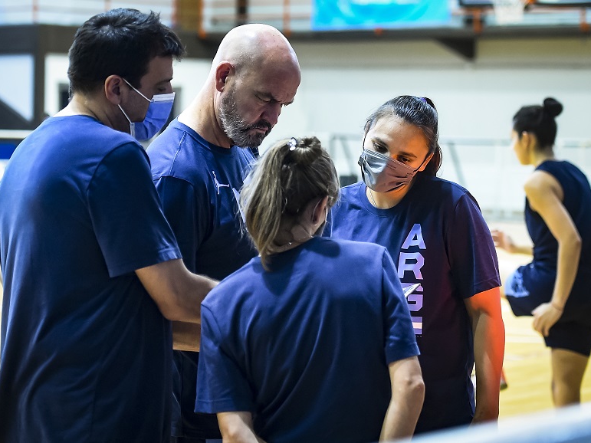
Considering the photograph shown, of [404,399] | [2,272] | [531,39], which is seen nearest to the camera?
[404,399]

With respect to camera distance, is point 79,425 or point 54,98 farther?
point 54,98

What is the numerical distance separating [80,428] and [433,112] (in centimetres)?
145

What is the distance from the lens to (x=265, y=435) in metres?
3.37

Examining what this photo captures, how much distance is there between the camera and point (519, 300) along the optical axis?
7.79m

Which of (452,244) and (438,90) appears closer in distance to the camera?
(452,244)

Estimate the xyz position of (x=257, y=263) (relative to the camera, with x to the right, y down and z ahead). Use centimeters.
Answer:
(-8, 8, 335)

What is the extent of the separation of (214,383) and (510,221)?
2244 cm

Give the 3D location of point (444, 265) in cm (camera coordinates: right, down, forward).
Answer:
(37, 11, 416)

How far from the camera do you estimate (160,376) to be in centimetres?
365

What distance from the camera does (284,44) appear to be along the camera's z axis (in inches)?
179

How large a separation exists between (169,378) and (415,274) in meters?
0.76

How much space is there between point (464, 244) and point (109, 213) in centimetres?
112

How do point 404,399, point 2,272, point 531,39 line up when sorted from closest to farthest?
point 404,399 → point 2,272 → point 531,39

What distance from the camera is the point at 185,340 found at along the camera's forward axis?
4070 millimetres

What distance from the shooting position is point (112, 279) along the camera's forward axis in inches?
136

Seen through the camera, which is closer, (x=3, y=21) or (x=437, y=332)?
(x=437, y=332)

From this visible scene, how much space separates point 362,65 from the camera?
2982 cm

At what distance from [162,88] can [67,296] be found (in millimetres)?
631

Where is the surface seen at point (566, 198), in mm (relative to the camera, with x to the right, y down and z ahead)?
(1209, -101, 7456)

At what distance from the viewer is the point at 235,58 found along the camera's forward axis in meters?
4.46

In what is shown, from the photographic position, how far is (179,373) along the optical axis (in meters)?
4.46

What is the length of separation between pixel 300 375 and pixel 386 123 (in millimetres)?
1277
